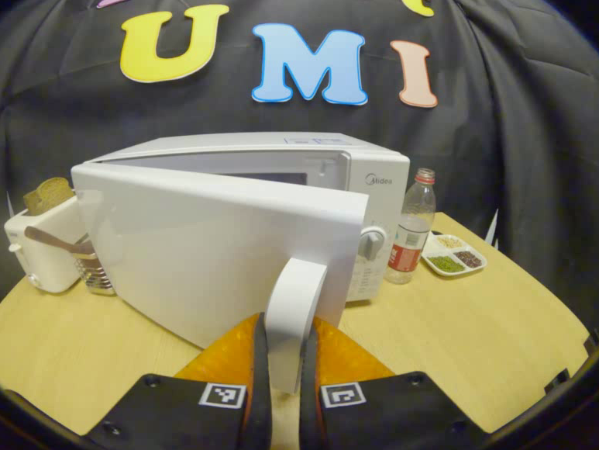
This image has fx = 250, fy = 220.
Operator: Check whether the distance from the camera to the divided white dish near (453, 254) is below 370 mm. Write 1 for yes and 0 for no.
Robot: 0
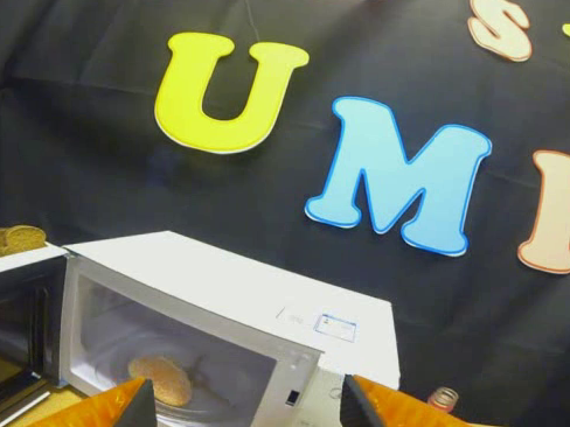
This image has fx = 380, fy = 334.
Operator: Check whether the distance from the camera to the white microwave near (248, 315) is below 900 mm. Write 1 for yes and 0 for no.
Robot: 1
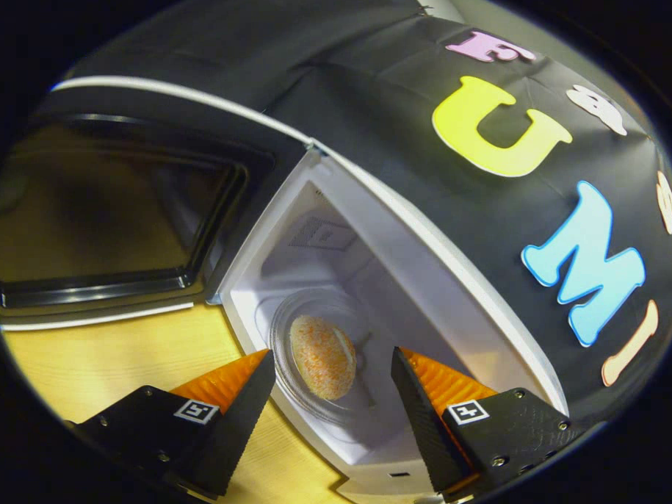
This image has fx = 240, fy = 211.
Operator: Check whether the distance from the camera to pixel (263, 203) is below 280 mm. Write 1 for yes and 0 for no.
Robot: 1
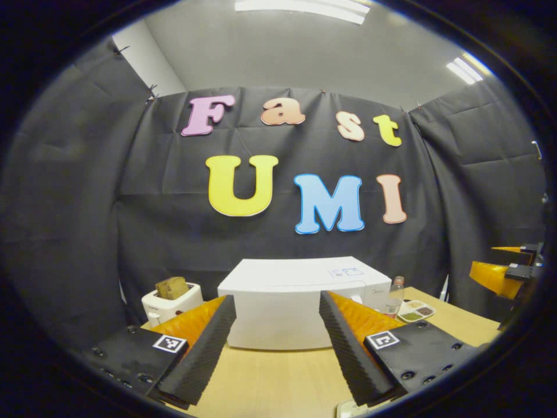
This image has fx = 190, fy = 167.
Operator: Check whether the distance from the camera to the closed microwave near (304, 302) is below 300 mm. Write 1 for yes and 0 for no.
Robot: 0
